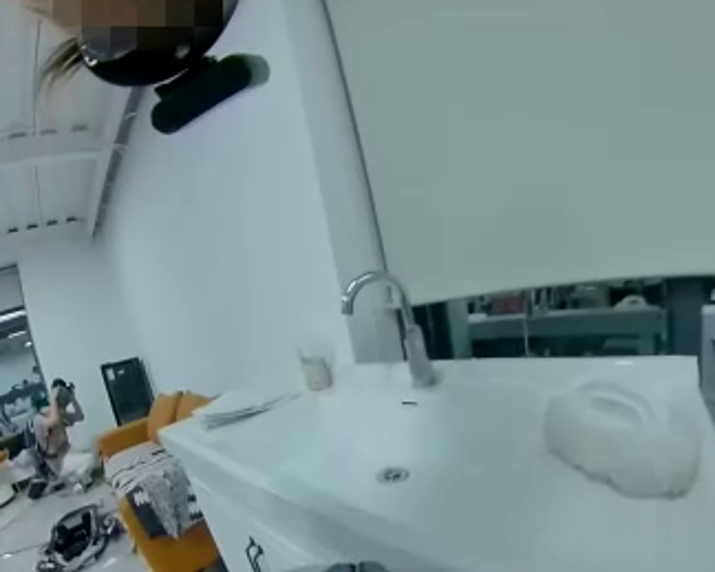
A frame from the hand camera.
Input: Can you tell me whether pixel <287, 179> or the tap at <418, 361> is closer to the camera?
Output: the tap at <418, 361>
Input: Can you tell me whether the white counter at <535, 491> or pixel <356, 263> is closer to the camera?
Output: the white counter at <535, 491>
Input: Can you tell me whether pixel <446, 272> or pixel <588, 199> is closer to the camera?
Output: pixel <588, 199>
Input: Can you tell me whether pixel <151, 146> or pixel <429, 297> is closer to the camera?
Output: pixel <429, 297>
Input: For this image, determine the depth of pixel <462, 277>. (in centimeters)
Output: approximately 85.9 cm
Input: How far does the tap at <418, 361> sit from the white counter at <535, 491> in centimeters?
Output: approximately 38.3 cm
